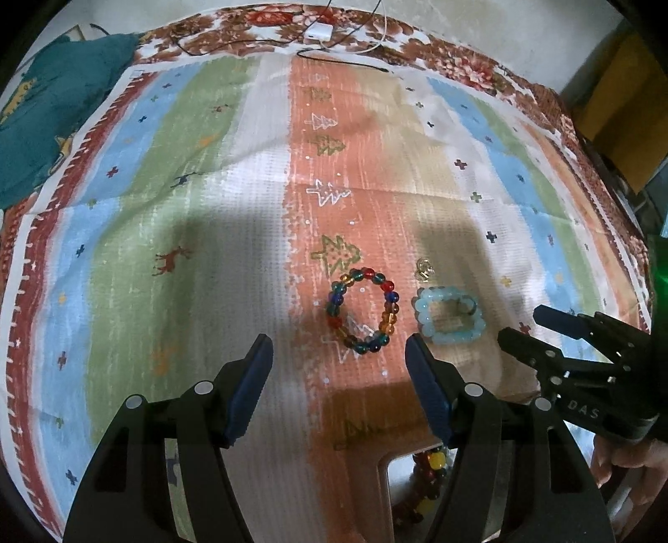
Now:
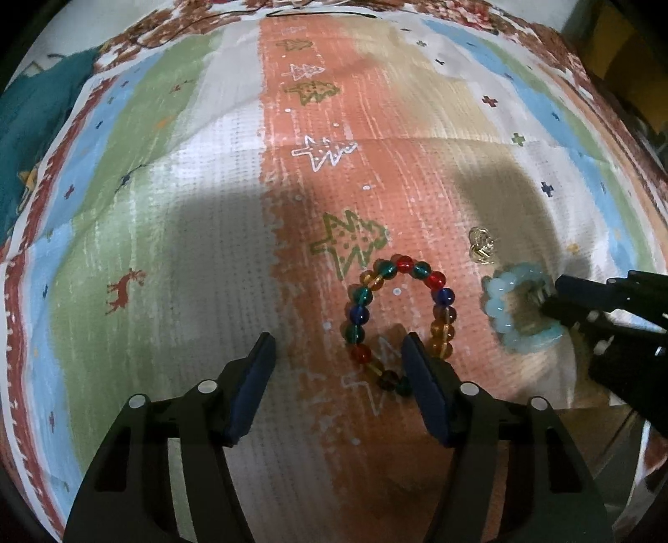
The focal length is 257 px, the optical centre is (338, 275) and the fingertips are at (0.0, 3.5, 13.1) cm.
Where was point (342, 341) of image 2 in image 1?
[324, 314]
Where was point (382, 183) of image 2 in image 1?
[362, 221]
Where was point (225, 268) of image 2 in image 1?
[253, 258]
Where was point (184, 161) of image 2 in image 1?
[230, 179]
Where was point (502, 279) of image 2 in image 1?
[432, 291]
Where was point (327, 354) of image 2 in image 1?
[314, 320]
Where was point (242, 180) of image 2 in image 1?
[270, 202]
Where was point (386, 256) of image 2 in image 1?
[358, 267]
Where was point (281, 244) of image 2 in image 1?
[292, 250]
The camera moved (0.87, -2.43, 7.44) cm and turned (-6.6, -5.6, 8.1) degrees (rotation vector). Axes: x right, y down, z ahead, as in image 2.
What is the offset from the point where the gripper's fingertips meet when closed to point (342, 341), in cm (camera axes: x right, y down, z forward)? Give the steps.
In image 1: (324, 314)
Lens distortion: small
Corrected for the turn = (324, 314) rotated by (6.6, 5.6, -8.1) degrees = (353, 284)
Parallax in y = 284 - 341 = -57 px
Pixels from centre = 284 - 275 = 9 px
Depth = (focal length * move down - pixels from centre * move ahead) / parallax = (257 * (-2.43) - 9 * 7.44) / (-57) = (-624.51 - 66.96) / (-57) = -691.47 / (-57) = 12.1 cm
Right of the camera = (x - centre x) * depth / focal length = (342 - 338) * 12.1 / 257 = 0.2 cm
Down from the camera = (y - centre y) * depth / focal length = (341 - 275) * 12.1 / 257 = 3.1 cm
Offset = (right, down, depth) - fingertips = (0.2, 3.1, 12.1) - (0.0, 3.5, 13.1) = (0.2, -0.4, -1.0) cm
Between the fingers? yes
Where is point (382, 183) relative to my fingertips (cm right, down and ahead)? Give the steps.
In image 1: (362, 221)
Lens distortion: small
Corrected for the turn = (362, 221) rotated by (6.6, 5.6, -8.1) degrees = (378, 183)
Parallax in x = 378 - 382 = -4 px, too small to triangulate
Depth by eye ~ 14.7 cm
Right of the camera ~ 2.6 cm
Down from the camera ~ -5.5 cm
Offset = (right, down, depth) - fingertips = (2.6, -5.5, 14.7) - (0.0, 3.5, 13.1) = (2.6, -9.0, 1.6) cm
Between the fingers? no
